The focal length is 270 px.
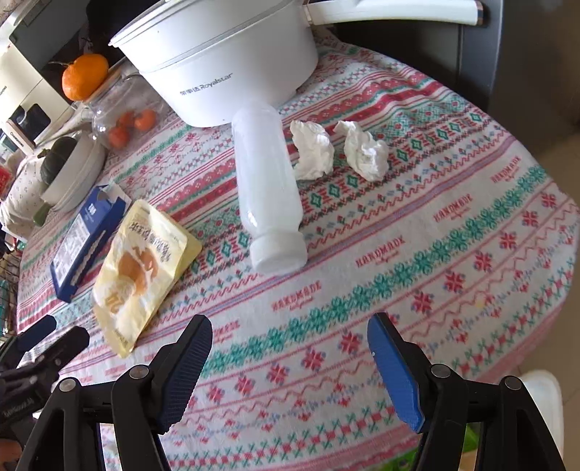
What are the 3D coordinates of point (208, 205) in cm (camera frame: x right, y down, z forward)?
(-8.5, -4.0, 26.8)

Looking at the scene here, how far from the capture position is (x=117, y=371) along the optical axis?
8.64 inches

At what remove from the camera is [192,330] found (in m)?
0.080

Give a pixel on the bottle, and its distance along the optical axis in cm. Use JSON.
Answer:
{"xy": [268, 188], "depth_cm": 19.7}

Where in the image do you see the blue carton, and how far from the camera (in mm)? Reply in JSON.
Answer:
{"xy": [83, 239], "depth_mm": 289}

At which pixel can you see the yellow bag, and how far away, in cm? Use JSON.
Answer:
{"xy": [141, 268], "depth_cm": 24.9}

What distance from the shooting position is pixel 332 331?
0.182 m

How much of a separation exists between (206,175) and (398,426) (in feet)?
0.987

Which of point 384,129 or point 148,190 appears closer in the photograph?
point 384,129

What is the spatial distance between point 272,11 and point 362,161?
0.180 metres

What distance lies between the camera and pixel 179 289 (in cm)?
23.8

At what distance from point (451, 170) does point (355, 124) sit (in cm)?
9.5

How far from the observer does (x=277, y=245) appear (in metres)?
0.178

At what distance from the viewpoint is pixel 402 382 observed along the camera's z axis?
62 millimetres

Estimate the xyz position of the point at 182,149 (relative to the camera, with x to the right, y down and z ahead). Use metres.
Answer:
(-0.145, -0.126, 0.326)

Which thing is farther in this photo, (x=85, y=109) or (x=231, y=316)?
(x=85, y=109)

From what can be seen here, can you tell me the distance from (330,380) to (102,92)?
471 mm

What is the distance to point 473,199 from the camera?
0.596 ft

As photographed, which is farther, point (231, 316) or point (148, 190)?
point (148, 190)

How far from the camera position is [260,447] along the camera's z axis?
0.159 metres
